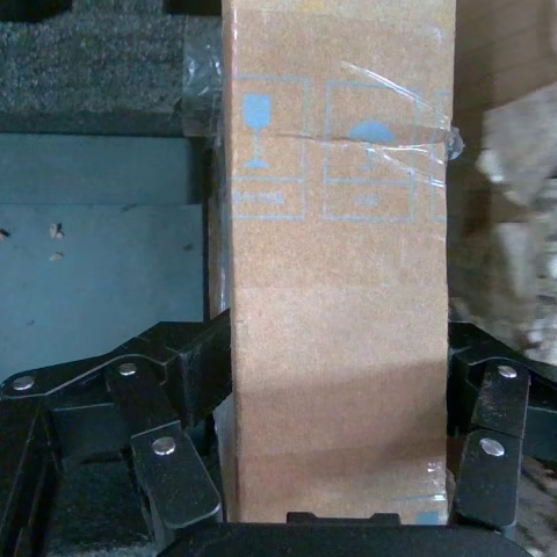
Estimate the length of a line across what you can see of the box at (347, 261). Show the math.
Actual span ≈ 5.2 cm
Edge pixels: (231, 261), (445, 261)
Span in the image = 445 - 231 = 214 px
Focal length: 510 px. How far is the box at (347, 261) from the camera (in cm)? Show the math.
Distance = focal length × actual span / span in the image = 510 × 5.2 / 214 = 12.4 cm
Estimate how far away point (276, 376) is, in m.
0.118
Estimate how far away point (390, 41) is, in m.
0.116
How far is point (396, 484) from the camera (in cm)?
12.5
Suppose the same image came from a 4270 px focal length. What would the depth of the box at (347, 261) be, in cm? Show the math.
Distance = focal length × actual span / span in the image = 4270 × 5.2 / 214 = 103.8 cm
